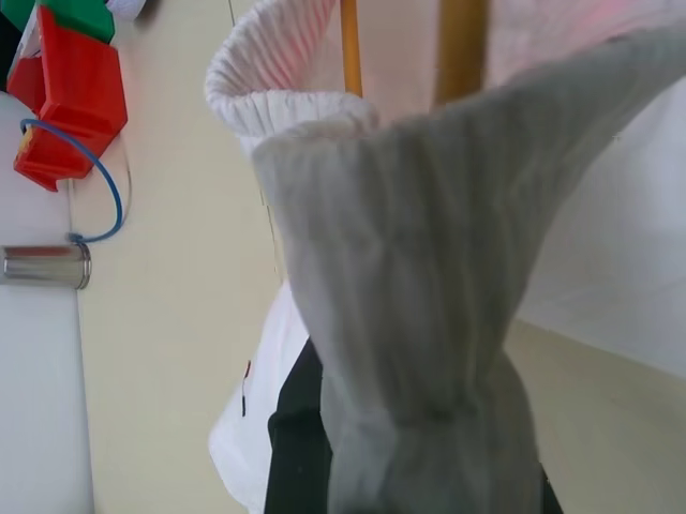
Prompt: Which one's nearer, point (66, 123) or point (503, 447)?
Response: point (503, 447)

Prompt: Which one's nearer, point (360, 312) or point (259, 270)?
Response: point (360, 312)

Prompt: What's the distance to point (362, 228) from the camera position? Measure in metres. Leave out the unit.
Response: 0.070

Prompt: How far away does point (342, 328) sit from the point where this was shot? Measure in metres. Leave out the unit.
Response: 0.070

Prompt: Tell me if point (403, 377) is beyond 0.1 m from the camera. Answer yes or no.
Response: No.

